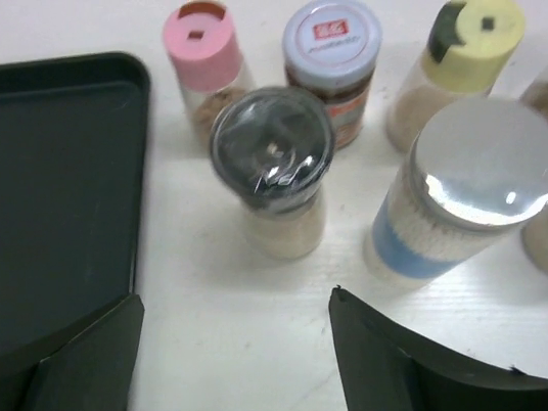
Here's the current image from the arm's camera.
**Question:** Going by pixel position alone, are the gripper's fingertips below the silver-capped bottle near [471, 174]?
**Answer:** Yep.

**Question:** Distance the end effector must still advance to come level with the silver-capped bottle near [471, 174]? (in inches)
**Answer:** 1.7

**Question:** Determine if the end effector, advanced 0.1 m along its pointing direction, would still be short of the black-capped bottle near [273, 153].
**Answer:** Nope.

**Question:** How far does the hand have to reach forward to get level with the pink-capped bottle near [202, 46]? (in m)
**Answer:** 0.173

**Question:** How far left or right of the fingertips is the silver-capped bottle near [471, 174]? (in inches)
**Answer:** 3.7 to the right

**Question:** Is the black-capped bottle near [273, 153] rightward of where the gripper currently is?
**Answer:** Yep.

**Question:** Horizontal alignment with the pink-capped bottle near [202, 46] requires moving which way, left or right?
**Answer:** left

